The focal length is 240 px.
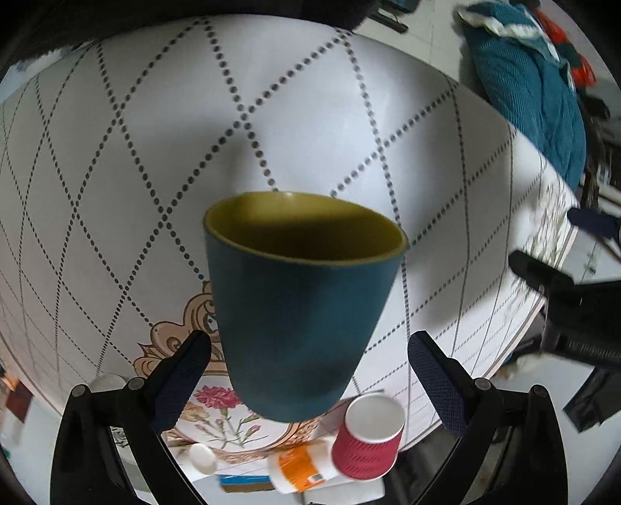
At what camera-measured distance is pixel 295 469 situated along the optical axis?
0.676 feet

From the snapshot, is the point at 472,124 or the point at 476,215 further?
the point at 476,215

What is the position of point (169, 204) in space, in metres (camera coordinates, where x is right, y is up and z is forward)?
(-0.067, 0.028, 0.099)

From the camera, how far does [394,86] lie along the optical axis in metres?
0.09

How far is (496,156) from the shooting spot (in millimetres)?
116

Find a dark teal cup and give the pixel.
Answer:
(299, 307)

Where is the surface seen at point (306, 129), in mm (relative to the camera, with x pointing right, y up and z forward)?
(-1, 60, 96)

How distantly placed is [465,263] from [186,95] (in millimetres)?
204

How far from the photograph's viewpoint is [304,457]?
21.9cm

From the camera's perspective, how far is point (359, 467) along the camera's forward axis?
165 millimetres

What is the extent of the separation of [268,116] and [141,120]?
0.203 feet

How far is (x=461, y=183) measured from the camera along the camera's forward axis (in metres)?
0.12

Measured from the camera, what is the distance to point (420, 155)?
0.359 feet

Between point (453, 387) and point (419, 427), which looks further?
point (419, 427)

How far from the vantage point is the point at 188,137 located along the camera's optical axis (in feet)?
0.28

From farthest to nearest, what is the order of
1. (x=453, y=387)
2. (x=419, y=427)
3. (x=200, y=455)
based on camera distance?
(x=419, y=427) > (x=200, y=455) > (x=453, y=387)

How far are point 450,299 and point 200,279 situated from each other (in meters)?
0.18

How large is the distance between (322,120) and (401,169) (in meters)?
0.05
